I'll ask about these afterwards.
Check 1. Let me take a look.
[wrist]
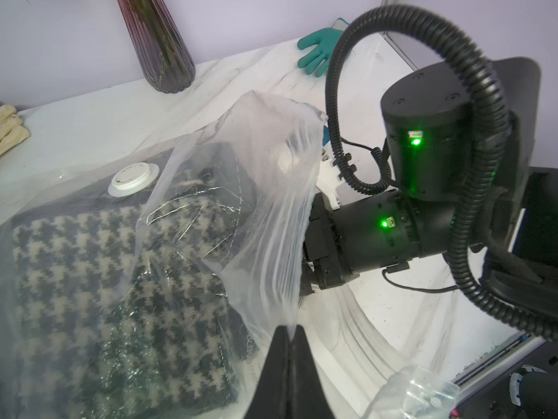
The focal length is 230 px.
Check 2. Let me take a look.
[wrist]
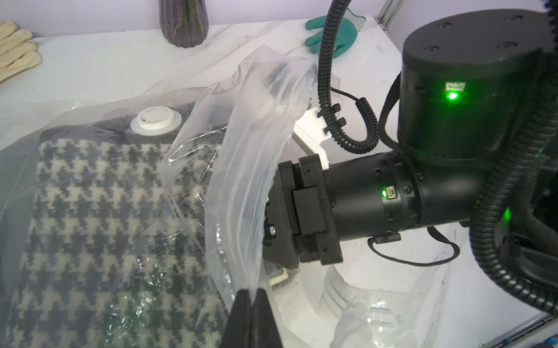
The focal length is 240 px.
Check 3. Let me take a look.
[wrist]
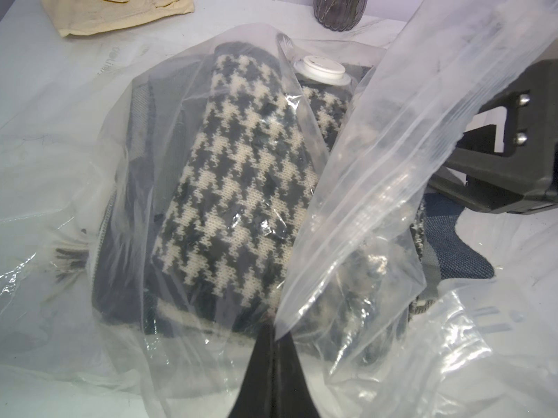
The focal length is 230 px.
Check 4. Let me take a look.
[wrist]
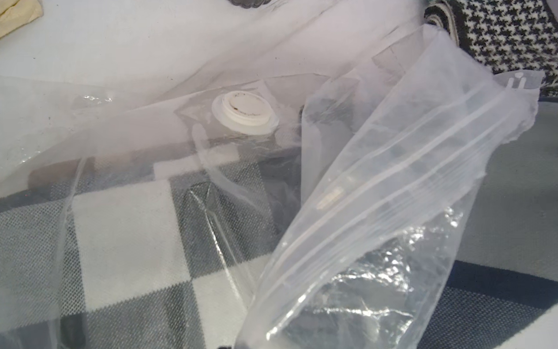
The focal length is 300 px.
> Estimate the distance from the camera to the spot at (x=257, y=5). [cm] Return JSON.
{"value_cm": 45.1}
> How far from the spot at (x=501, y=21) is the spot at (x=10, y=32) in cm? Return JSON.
{"value_cm": 72.3}
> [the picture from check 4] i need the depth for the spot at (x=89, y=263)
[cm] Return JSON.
{"value_cm": 19.5}
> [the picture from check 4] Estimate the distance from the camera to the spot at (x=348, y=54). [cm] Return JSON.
{"value_cm": 47.7}
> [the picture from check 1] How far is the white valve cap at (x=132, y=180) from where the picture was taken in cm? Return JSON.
{"value_cm": 24.9}
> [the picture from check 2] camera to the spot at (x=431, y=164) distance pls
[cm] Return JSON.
{"value_cm": 16.3}
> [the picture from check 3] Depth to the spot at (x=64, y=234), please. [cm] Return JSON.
{"value_cm": 26.5}
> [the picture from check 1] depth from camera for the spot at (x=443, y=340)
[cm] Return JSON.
{"value_cm": 32.7}
